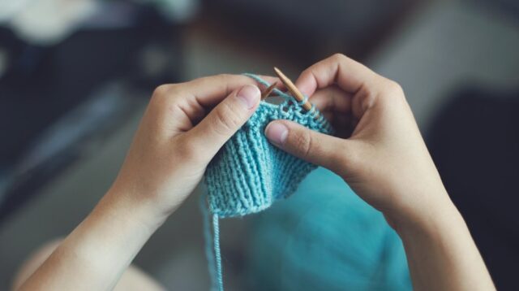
Input: Measure the width of the wooden knitting needle seen at 293,89 from the image. (Unit: cm)
Output: 0.5 centimetres.
Input: Give me the depth of the wooden knitting needle seen at 293,89. (Unit: cm)
Output: 53.6 centimetres.
